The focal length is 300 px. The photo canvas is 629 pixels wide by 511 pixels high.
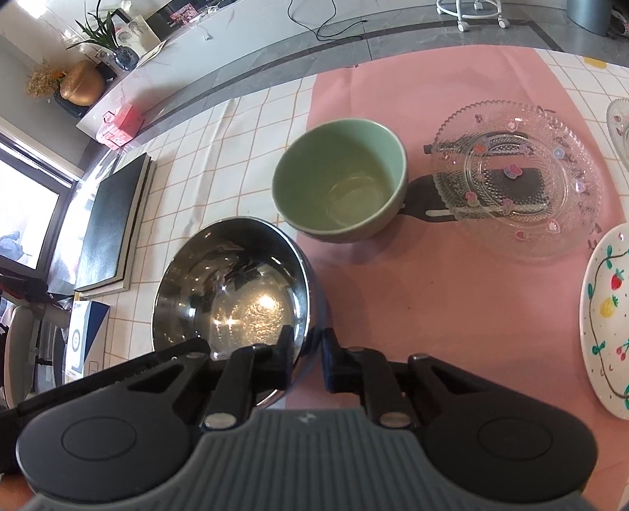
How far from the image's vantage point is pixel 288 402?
20.1 centimetres

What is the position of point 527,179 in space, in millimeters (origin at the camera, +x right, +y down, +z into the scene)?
(166, -60, 184)

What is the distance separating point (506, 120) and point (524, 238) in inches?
4.44

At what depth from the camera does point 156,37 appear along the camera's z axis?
3.879 ft

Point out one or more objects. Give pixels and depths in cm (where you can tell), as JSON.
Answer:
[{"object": "white fruit-painted plate", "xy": [608, 322]}, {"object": "clear glass plate", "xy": [516, 179]}, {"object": "pink mat", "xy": [452, 298], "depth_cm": 18.3}, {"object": "green bowl", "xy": [341, 187], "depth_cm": 23.2}]

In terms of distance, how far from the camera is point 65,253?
1516 mm

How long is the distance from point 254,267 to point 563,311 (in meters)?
0.21

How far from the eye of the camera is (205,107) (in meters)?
1.18

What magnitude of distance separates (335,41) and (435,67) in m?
1.02

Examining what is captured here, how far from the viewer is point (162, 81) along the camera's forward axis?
132.2 centimetres

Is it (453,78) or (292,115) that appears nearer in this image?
(453,78)

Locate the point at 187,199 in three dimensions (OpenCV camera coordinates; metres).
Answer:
(-0.149, -0.067, 0.327)

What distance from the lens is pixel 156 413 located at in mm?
53

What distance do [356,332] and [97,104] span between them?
2.12 metres

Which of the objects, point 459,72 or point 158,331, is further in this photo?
point 459,72

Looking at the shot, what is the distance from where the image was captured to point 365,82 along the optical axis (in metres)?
0.28

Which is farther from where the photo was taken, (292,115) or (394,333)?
(292,115)

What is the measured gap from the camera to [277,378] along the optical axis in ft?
0.28
